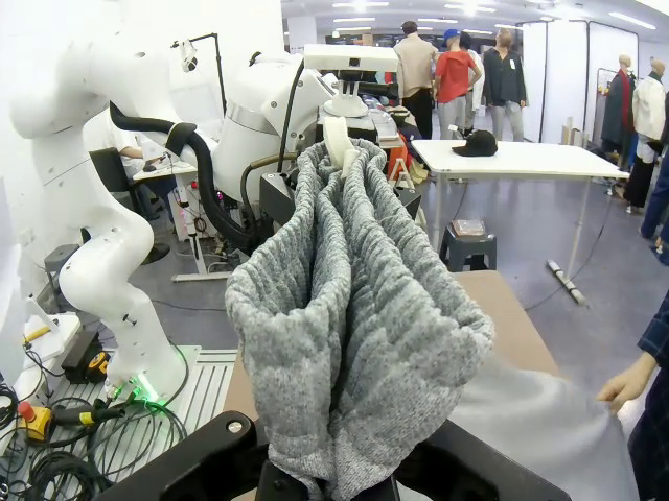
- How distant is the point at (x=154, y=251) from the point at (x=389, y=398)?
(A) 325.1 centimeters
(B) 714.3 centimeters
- A
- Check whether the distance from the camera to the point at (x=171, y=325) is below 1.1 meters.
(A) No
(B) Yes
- A
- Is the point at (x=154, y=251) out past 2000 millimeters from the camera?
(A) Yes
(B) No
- A
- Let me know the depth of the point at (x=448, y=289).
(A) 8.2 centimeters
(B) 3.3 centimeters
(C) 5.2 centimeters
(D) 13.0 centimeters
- A
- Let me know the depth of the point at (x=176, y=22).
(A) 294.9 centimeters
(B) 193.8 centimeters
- A
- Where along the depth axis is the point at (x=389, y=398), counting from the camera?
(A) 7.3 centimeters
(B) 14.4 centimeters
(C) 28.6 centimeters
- A
